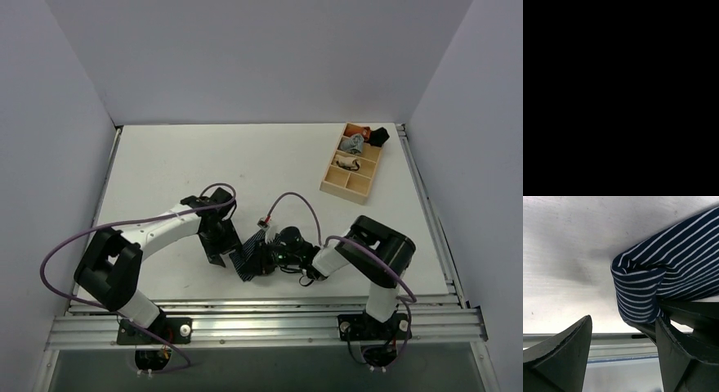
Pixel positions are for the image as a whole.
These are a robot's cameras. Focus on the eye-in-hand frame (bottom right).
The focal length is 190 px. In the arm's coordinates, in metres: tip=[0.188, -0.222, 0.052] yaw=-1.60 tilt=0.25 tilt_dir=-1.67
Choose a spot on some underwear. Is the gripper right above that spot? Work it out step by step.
Underwear: at (636, 288)
Where the gripper would land: (619, 297)
Gap right in the image ~ 0.015 m
Gap up in the image ~ 0.015 m
Image right, in the arm's axes = (cos(yaw), sin(yaw)) = (cos(-1.60), sin(-1.60)) = (-0.029, -1.000)
Image up, in the arm's axes = (-sin(yaw), cos(yaw)) = (1.000, -0.029)
Move = gap right * image right + gap up * image up = 0.015 * (-0.029, -1.000) + 0.015 * (1.000, -0.029) = (0.015, -0.015) m
New position = tip + move = (0.188, -0.222) + (0.015, -0.015) = (0.203, -0.237) m
Distance to move = sqrt(0.015**2 + (-0.015)**2) = 0.021 m
Lined up (within 0.02 m)? 0.021 >= 0.02, so no
